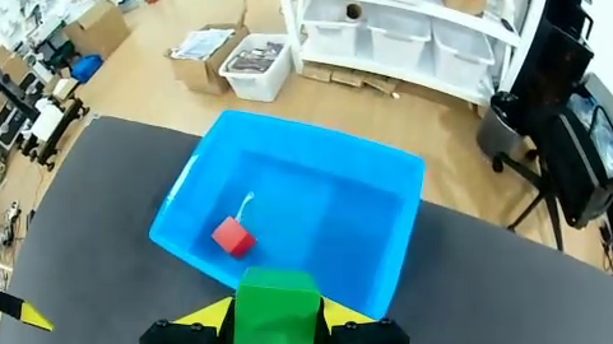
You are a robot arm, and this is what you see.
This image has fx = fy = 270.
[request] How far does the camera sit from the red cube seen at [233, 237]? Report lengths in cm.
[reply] 26.6 cm
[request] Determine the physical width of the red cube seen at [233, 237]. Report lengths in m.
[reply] 0.040 m
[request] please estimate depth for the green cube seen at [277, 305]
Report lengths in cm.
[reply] 10.2 cm
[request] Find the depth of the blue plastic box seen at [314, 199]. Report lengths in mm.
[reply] 300 mm
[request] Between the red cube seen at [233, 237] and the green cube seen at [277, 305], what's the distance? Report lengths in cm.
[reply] 17.2 cm
